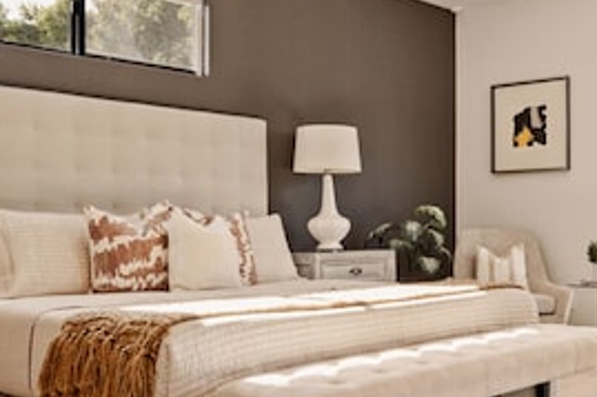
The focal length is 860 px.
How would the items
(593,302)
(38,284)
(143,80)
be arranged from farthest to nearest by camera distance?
(593,302) → (143,80) → (38,284)

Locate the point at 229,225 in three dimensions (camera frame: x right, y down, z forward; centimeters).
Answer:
(-33, 13, 441)

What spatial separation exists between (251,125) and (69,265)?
1.61 metres

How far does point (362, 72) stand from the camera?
19.4 feet

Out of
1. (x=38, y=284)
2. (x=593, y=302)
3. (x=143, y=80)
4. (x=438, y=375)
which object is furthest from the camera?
(x=593, y=302)

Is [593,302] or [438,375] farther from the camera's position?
[593,302]

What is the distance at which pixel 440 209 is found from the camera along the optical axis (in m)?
6.31

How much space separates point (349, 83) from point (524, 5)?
148 centimetres

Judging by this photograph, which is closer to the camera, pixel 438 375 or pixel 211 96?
pixel 438 375

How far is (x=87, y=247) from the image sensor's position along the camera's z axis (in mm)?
3953

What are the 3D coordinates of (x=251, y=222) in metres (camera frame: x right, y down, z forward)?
(-0.24, 0.13, 4.75)

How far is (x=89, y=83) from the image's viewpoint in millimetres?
4586

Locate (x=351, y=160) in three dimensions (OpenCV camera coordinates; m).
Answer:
(0.33, -0.23, 5.19)

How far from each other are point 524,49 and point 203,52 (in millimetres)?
2424

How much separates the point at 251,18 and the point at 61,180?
1603mm

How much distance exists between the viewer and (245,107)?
523 cm

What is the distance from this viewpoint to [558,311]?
5.47 meters

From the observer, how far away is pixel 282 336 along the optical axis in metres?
2.74

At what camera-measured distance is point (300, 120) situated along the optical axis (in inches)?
218

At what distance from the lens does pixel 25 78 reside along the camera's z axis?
4.37 metres

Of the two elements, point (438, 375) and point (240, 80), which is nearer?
point (438, 375)

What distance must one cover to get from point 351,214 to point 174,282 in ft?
6.81

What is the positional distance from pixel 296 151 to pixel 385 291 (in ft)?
6.29
